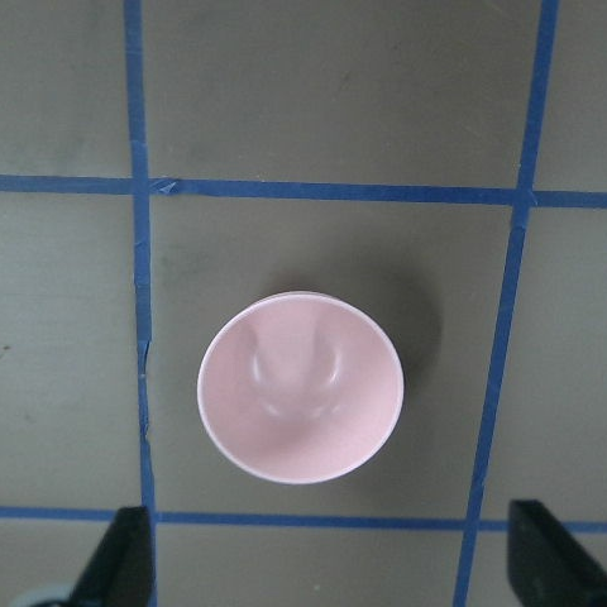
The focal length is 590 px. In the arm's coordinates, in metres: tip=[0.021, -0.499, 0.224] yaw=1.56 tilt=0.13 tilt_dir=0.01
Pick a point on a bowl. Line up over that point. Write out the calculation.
Bowl: pixel (300, 376)
Where the gripper would land: (301, 315)
Offset right in the picture ≈ -0.003 m
Offset up in the picture ≈ -0.043 m
Picture right, in the arm's axes = (cos(yaw), sin(yaw)) = (cos(1.56), sin(1.56)) = (0.011, 1.000)
Picture up, in the arm's axes = (-sin(yaw), cos(yaw)) = (-1.000, 0.011)
Move = offset right · picture right + offset up · picture up = -0.003 · (0.011, 1.000) + (-0.043) · (-1.000, 0.011) = (0.043, -0.003) m
New position = tip + move = (0.021, -0.499) + (0.043, -0.003) = (0.064, -0.502) m
Length of the move = √(0.043² + (-0.003)²) = 0.043 m
Already lined up (within 0.02 m)? 0.043 ≥ 0.02, so no
